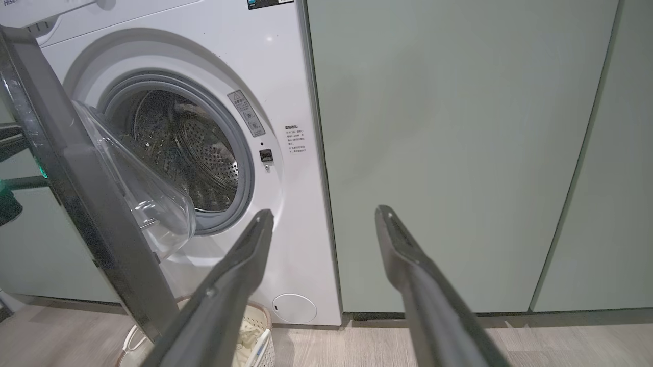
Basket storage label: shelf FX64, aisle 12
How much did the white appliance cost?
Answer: I can't tell its price from the photo.
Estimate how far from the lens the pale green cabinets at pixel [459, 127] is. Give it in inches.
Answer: About 14.9 inches.
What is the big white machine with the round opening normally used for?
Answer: Washing clothes
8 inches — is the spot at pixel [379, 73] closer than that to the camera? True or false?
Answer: False.
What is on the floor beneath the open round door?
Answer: A basket
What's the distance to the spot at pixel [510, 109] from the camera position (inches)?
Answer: About 14.2 inches.
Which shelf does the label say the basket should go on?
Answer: Shelf FX64
